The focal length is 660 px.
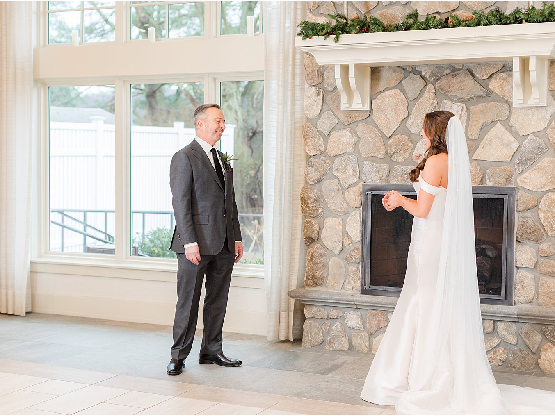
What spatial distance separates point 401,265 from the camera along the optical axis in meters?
4.34

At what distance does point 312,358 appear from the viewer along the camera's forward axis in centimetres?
425

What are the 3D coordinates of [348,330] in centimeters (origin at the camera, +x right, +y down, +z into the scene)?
(48, 82, 440)

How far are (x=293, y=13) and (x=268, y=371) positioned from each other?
2412mm

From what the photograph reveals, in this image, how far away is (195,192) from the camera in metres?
3.97

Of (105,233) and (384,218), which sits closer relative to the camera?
(384,218)

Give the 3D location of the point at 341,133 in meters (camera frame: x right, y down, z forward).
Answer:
(0.43, -0.50, 4.44)

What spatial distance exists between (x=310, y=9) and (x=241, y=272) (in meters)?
1.99

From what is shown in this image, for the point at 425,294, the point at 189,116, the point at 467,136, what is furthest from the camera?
the point at 189,116

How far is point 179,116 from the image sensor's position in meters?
5.25

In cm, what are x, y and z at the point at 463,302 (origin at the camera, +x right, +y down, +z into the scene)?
(94, 48, 331)

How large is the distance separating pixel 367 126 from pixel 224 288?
55.8 inches

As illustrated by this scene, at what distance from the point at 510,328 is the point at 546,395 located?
0.69m

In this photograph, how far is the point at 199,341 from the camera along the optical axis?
15.5ft

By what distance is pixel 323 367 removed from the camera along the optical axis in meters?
4.06

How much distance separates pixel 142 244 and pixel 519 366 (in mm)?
3059

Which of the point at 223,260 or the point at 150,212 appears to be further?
the point at 150,212

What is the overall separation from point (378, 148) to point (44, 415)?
2.54 m

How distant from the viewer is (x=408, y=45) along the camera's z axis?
3.87 metres

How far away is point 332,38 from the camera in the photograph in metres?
4.05

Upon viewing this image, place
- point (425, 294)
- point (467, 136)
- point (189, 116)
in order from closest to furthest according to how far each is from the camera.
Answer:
point (425, 294)
point (467, 136)
point (189, 116)

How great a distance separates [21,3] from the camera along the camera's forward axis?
5.51m

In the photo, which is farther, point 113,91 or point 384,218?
point 113,91
